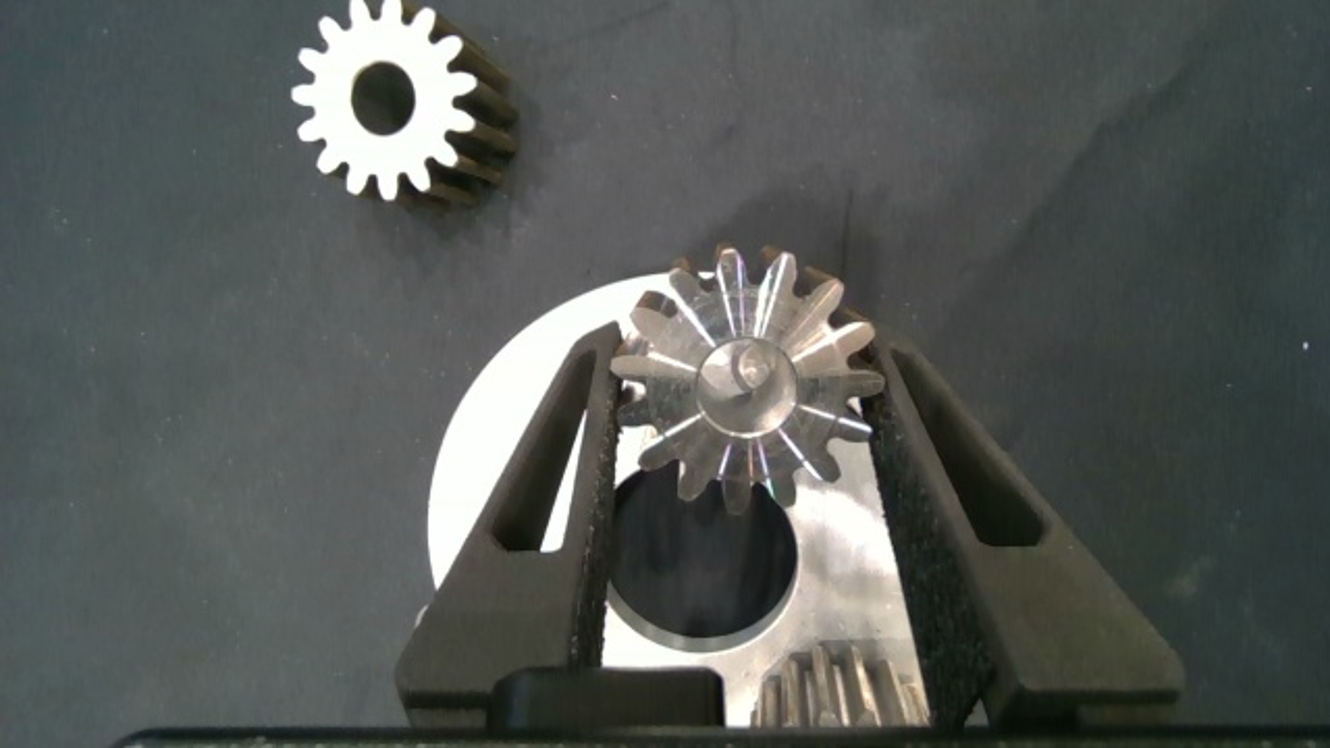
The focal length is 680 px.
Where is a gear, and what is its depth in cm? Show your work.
Location: (736, 352)
Edge pixels: (653, 425), (865, 324)
Apparent span = √((865 - 653)² + (425 - 324)²) = 235 px
True span ≈ 3.7 cm
Distance = focal length × true span / apparent span = 680 × 3.7 / 235 = 10.7 cm
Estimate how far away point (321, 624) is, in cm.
19.1
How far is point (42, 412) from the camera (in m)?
0.20
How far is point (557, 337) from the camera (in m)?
0.16
